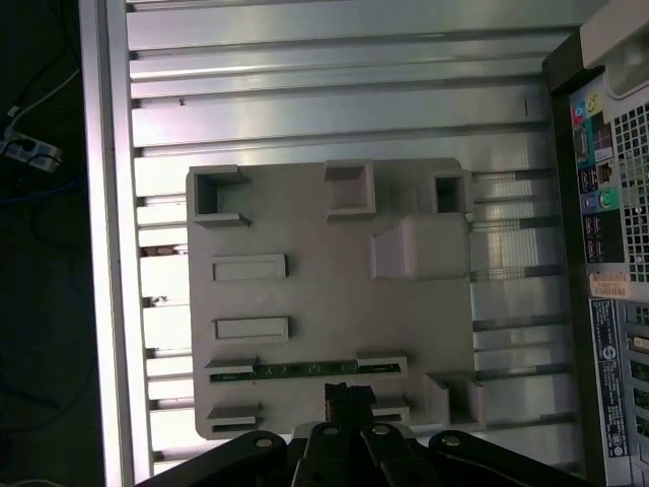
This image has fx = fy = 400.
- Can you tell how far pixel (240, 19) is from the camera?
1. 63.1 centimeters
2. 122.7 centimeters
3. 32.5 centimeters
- 3
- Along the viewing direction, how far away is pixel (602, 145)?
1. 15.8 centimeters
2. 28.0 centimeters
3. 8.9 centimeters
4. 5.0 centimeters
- 2
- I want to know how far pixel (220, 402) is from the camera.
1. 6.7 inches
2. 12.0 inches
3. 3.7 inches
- 2
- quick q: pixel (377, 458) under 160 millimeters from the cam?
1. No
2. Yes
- 2
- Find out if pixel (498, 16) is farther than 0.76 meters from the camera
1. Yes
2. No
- 2
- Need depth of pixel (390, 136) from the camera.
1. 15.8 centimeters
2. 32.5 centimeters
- 2
